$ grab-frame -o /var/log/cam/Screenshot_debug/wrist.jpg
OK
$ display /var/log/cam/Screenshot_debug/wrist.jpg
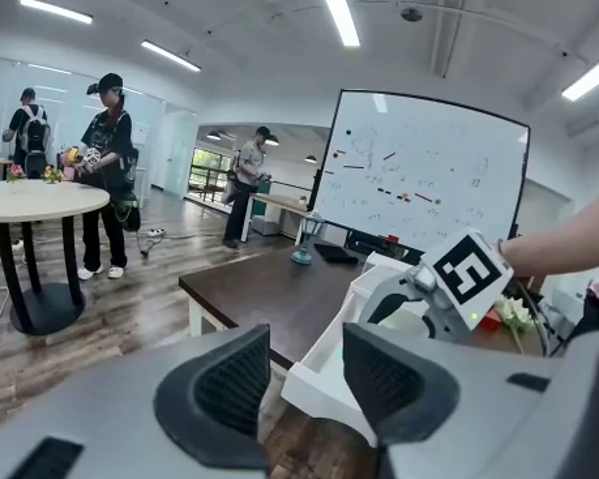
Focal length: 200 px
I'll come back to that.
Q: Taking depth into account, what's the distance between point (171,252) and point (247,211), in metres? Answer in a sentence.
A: The distance is about 1.16 meters.
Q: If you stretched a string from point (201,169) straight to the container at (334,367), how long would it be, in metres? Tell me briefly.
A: ~5.35 meters
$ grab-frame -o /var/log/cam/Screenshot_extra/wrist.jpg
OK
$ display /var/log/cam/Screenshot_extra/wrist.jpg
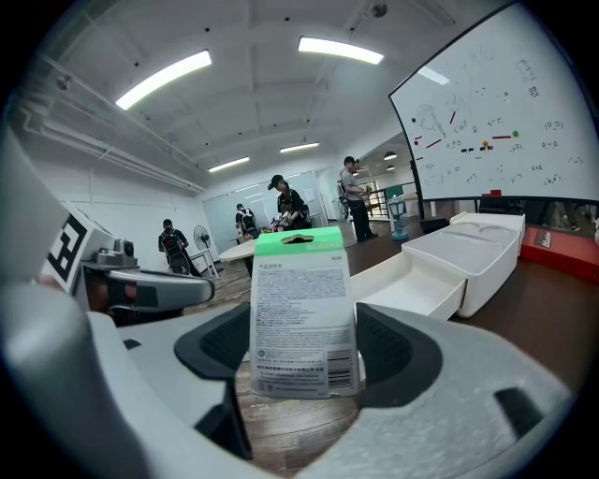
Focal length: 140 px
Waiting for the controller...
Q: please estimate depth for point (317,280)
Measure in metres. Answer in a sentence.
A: That's 0.09 meters.
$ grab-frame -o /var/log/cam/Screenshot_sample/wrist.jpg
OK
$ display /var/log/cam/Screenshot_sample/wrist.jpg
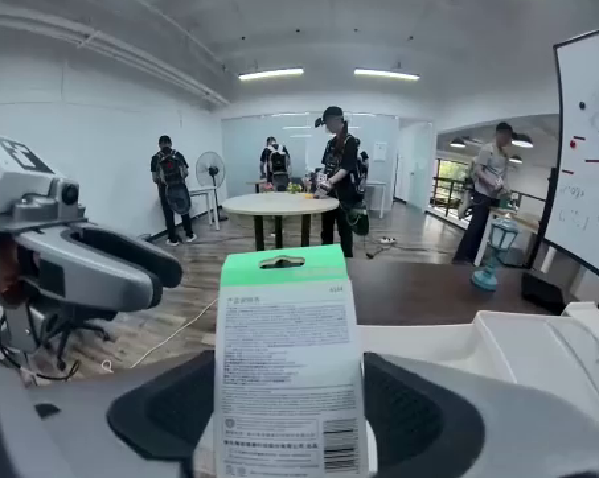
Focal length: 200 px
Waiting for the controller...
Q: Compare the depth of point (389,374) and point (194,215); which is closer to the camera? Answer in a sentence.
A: That's point (389,374).
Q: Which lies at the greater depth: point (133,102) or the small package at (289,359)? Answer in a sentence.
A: It would be point (133,102).
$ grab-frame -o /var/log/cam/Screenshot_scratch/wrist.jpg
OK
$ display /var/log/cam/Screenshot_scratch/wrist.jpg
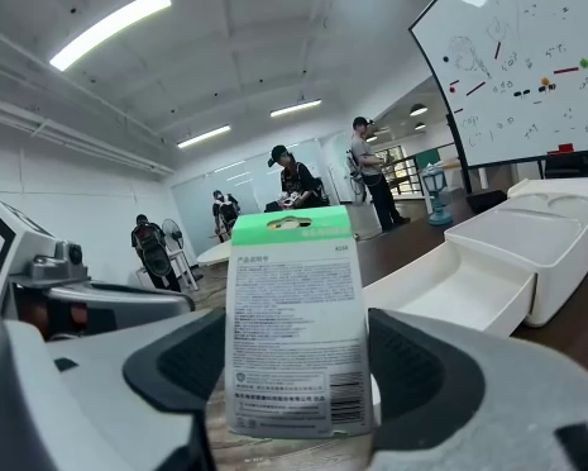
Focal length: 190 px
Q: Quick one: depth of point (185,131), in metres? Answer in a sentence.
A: The camera is 4.18 meters from point (185,131).
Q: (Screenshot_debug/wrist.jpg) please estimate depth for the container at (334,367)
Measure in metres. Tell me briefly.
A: Somewhere near 0.28 meters.
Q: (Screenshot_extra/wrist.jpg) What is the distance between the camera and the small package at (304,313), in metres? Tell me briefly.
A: Depth: 0.08 meters.
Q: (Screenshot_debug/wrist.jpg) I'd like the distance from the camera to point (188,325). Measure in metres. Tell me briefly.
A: Around 1.16 meters.
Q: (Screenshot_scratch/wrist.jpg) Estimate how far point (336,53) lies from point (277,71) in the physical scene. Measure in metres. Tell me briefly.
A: Roughly 1.36 meters in a straight line.
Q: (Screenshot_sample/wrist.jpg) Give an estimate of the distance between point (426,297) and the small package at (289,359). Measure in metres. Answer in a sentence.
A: It's about 0.42 meters.
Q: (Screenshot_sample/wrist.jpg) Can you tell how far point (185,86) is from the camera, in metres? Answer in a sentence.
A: It's 2.99 meters away.
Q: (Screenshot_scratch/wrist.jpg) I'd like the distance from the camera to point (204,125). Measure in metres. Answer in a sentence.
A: It's about 4.30 meters away.
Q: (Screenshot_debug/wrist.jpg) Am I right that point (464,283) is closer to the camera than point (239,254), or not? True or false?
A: true
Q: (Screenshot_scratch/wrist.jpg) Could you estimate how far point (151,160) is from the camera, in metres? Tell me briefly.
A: 3.65 meters or so.
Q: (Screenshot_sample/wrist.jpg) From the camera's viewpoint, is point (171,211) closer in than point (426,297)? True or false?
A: false
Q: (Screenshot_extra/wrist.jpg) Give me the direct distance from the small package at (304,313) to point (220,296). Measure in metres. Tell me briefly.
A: Straight line: 2.63 meters.
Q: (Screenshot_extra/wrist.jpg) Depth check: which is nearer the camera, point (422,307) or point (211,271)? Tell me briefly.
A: Should be point (422,307).
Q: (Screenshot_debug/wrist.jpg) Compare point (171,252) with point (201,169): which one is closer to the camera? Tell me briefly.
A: Should be point (171,252).
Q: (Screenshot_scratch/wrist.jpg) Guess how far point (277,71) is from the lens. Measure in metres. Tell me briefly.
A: Estimated at 3.29 meters.
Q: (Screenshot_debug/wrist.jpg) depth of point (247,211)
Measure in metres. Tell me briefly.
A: Somewhere near 2.74 meters.
